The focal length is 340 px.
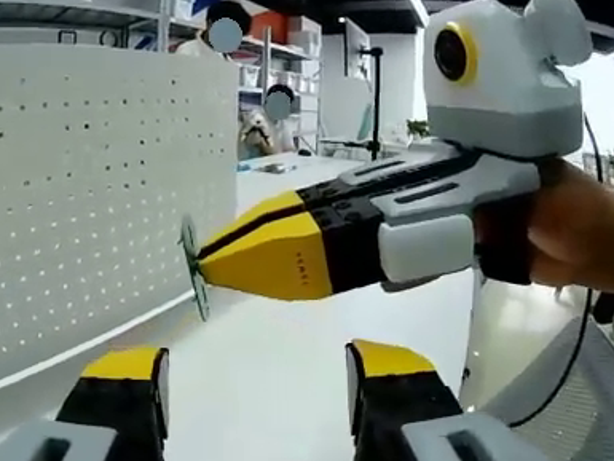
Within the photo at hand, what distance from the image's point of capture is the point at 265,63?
3287mm

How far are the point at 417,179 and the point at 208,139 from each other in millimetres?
405

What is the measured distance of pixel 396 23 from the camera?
4742 millimetres

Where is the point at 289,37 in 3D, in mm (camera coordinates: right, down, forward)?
(-181, -2875, 4471)

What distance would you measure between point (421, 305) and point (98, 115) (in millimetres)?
557

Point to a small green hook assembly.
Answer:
[193,268]

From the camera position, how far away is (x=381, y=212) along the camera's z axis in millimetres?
109

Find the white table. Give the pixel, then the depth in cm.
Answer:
[259,437], 29.0 cm

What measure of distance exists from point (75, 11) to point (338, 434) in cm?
270.7

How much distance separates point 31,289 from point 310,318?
38.3cm

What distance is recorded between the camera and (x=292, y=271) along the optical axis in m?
0.114

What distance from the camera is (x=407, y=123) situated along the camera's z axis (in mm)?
3950

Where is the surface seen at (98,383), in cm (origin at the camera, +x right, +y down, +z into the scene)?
(-5.5, 4.5, 7.3)

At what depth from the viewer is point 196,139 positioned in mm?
453

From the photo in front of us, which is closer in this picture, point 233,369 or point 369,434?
point 369,434

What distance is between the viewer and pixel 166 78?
37.4 centimetres

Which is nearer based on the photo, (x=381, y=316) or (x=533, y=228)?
(x=533, y=228)

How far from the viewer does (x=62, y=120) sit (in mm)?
266

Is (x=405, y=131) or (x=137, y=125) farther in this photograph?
(x=405, y=131)
